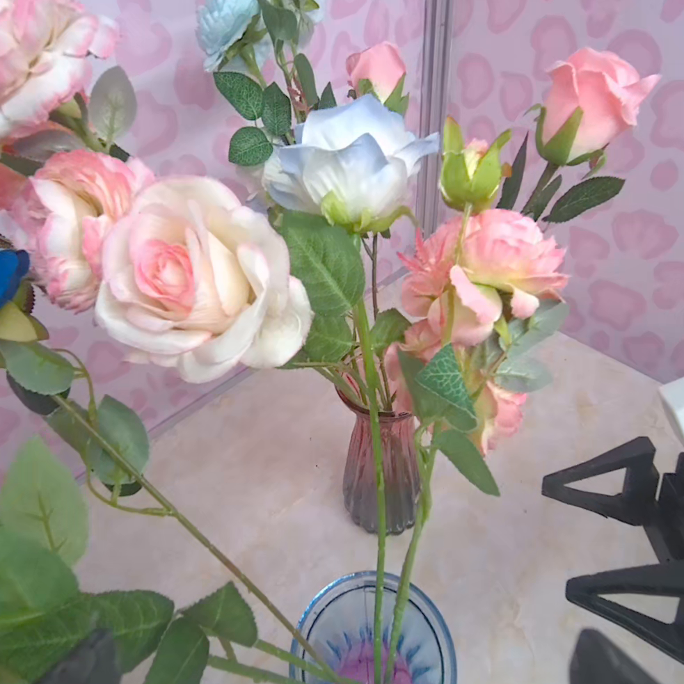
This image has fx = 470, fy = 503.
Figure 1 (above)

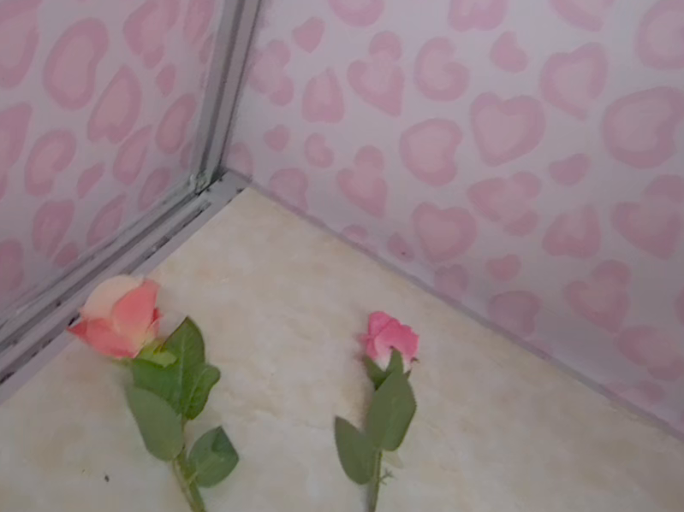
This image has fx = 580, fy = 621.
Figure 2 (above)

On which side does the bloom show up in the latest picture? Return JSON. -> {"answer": "left"}
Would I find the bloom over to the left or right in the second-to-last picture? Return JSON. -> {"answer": "left"}
